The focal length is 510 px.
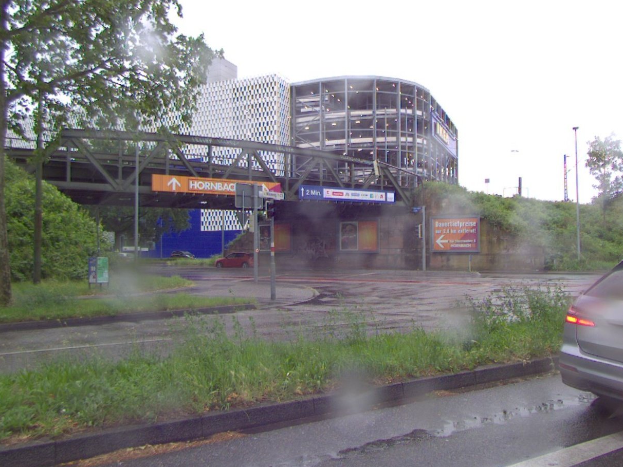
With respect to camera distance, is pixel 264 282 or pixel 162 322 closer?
pixel 162 322

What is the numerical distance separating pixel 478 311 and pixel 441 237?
1388 inches

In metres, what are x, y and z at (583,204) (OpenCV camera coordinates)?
(27.94, -2.80, 51.80)

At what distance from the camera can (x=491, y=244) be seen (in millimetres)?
39454

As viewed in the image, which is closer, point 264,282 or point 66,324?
point 66,324

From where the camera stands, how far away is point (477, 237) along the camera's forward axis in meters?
39.9

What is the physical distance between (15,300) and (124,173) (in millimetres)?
22594

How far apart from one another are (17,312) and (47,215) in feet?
48.6

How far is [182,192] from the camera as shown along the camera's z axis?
1476 inches

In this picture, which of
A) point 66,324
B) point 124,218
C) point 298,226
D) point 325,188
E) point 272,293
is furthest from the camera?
point 124,218

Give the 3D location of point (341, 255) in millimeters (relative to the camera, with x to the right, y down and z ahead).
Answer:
(2676, 1859, 44682)

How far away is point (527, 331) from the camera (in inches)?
253

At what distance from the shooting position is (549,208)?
45.7 metres

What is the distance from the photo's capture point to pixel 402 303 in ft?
44.1

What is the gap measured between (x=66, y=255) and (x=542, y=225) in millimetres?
35406

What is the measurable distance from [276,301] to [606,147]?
146 feet

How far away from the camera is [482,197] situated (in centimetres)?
4201

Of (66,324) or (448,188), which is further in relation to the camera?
(448,188)

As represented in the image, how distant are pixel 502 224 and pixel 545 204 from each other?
1195cm

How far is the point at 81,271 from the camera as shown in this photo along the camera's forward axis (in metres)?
21.4

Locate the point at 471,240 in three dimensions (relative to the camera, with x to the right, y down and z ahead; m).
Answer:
(12.63, 0.52, 39.86)

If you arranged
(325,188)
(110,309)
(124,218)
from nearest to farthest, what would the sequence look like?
1. (110,309)
2. (325,188)
3. (124,218)

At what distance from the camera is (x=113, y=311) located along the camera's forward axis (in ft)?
37.7
